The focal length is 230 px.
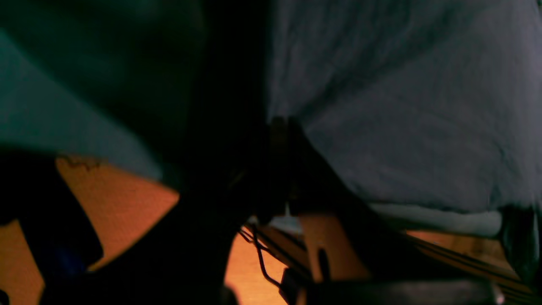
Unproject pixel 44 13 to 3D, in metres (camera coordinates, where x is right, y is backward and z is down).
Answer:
(-0.082, -0.079, -0.050)

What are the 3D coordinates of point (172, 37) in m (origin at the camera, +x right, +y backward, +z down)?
(-0.045, -0.101, -0.052)

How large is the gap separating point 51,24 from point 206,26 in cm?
5.6

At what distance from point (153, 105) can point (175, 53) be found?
0.084ft

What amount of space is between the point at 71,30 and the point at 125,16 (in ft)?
0.06

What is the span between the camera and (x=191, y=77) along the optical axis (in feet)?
0.35

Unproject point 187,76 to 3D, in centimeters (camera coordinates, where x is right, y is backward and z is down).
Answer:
(-4.0, -10.6, -3.6)

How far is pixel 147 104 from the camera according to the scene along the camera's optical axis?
99 millimetres

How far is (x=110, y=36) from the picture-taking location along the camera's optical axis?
0.09m

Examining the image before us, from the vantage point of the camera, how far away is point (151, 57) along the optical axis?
0.10 m

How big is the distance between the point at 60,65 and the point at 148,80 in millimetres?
29

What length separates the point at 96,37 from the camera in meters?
0.09

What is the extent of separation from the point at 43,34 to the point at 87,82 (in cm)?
2.0

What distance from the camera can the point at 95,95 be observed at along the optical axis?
0.295ft

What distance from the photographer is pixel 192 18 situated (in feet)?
0.34

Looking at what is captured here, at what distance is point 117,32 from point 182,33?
2.5 centimetres

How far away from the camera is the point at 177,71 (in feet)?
0.34

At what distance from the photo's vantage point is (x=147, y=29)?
95 millimetres
